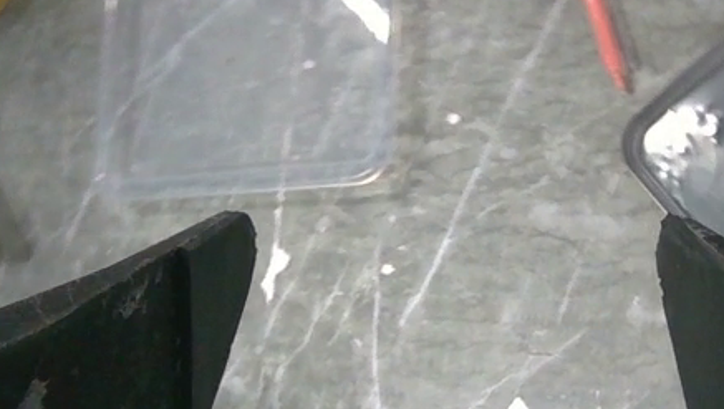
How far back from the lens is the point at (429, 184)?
approximately 41.2 cm
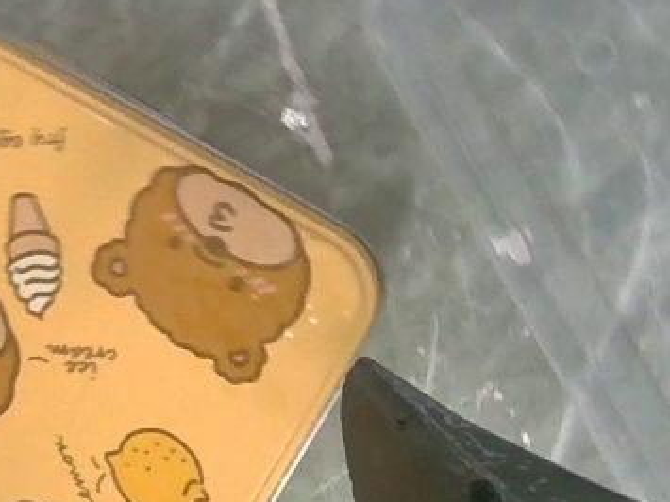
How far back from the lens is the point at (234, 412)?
approximately 23.6 cm
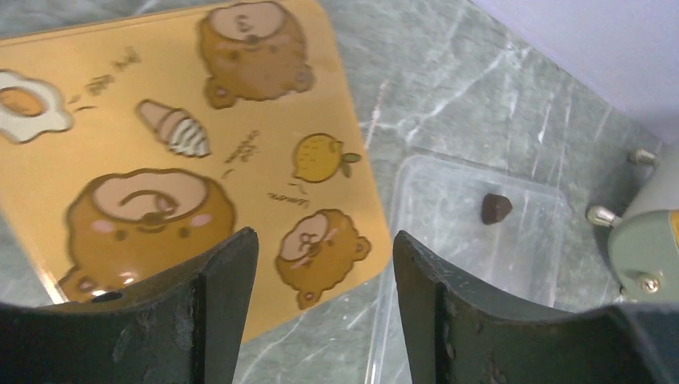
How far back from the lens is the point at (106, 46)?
approximately 16.0 cm
